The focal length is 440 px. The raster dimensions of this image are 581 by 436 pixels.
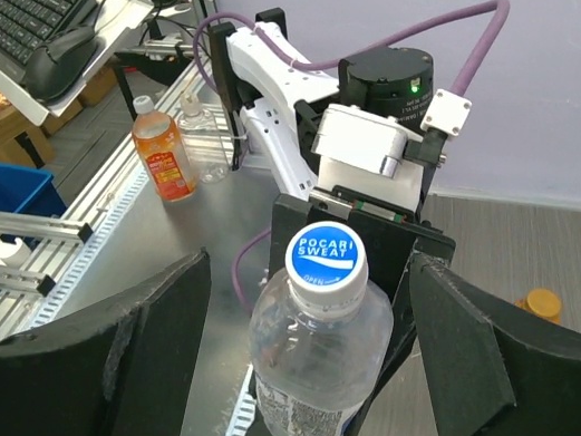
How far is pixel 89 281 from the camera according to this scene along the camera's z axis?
2.483 feet

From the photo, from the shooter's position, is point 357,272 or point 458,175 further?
point 458,175

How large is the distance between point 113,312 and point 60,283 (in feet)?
2.50

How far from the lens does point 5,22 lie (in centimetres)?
60.2

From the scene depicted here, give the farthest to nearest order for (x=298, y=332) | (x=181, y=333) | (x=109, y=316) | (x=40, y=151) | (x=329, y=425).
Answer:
(x=40, y=151)
(x=329, y=425)
(x=298, y=332)
(x=181, y=333)
(x=109, y=316)

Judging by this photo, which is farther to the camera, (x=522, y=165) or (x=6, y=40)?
(x=522, y=165)

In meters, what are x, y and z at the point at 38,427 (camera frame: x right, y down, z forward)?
(-0.035, 0.030, 0.064)

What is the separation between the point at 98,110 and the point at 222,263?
87.25 inches

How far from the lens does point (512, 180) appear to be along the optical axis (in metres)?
0.81

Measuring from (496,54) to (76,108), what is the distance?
2520 millimetres

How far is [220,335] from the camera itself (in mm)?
663

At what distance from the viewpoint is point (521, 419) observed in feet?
0.22

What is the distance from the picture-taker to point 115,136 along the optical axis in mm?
2395

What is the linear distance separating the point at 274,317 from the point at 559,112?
702 mm

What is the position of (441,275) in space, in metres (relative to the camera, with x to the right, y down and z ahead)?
(0.041, 0.016, 0.116)

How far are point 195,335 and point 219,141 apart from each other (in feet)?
2.40

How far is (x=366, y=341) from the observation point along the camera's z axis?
173 millimetres

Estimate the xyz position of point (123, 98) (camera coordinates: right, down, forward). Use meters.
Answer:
(-0.998, -0.714, 2.648)

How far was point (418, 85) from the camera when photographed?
10.45 inches

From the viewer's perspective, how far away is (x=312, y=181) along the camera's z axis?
560 mm

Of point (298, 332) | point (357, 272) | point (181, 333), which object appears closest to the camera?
point (181, 333)

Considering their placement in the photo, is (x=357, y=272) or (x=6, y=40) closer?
(x=357, y=272)

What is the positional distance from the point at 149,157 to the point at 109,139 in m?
1.79
